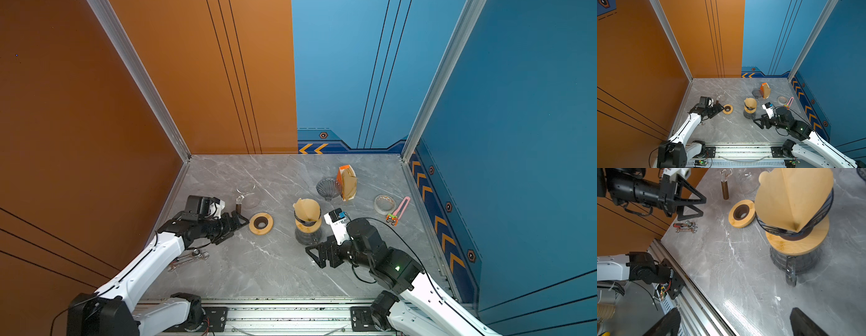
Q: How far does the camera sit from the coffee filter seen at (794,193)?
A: 16.5 cm
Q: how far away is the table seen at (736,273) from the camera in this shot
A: 34.4 cm
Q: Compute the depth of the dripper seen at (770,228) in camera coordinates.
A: 14.1 cm
